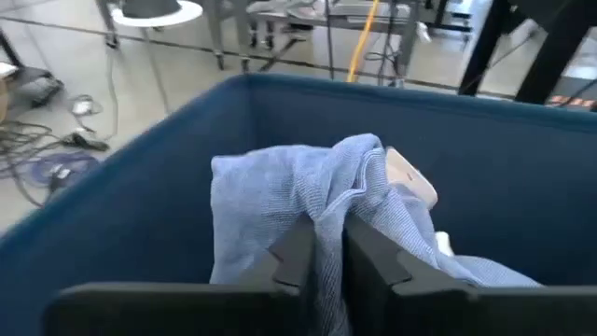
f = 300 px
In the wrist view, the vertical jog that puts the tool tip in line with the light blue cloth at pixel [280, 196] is 0.3 inches up.
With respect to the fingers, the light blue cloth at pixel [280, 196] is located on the left.
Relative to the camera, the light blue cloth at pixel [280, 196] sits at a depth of 4.4 inches.
